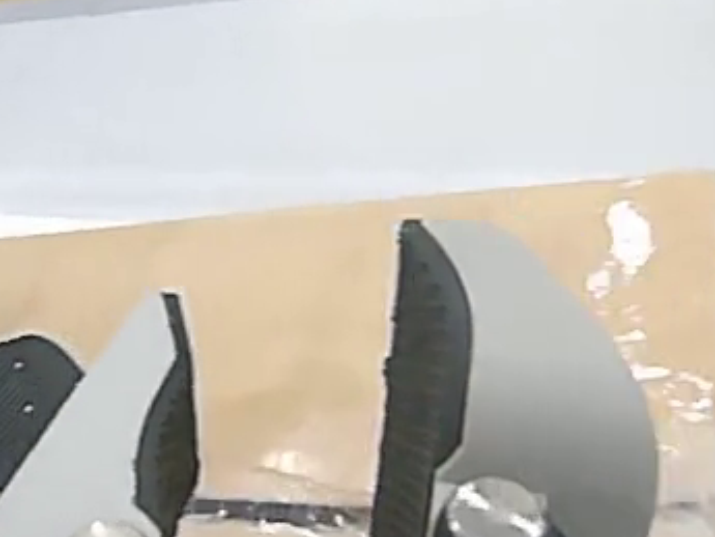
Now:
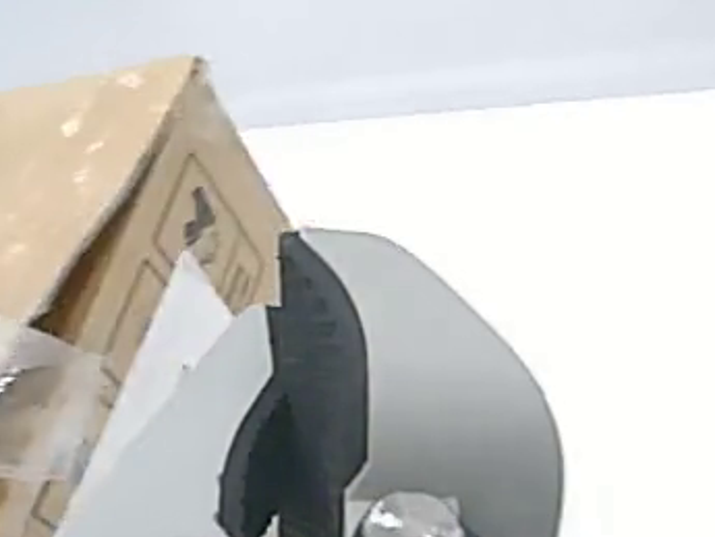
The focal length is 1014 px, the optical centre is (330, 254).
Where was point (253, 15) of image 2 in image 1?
[392, 95]
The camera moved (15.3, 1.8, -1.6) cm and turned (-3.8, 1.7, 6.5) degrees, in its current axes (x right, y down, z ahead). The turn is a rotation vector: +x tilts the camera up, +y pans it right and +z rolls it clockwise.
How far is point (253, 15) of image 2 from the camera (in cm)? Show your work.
Match in image 1: (392, 95)
Lens distortion: small
With the camera's turn undone = (392, 95) rotated by (3.8, -1.7, -6.5) degrees = (340, 21)
Shift in x = 340 − 253 = 87 px
Pixels from centre = 340 − 330 = 10 px
Depth = (focal length × move right − pixels from centre × move ahead) / shift = (1014 × 15.3 − 10 × (-1.6)) / 87 = (15514.2 − (-16)) / 87 = 15530.2 / 87 = 178.5 cm
